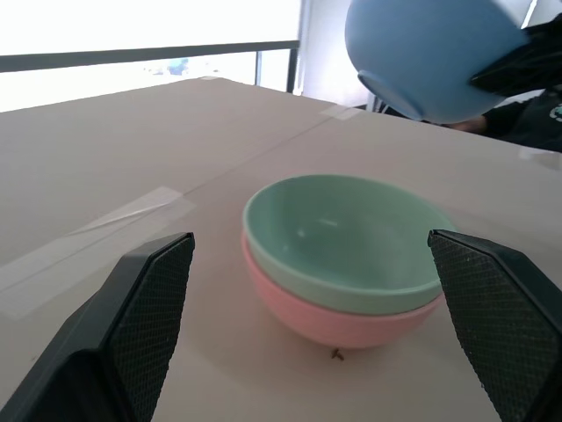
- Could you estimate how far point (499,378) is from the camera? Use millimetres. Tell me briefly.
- The distance between the lens and point (499,378) is 71mm.
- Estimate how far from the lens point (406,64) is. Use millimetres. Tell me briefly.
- Point (406,64) lies at roughly 237mm from the camera.
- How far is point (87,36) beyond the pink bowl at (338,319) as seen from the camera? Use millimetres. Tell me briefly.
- With the pink bowl at (338,319) set to zero depth, point (87,36) sits at 620mm.
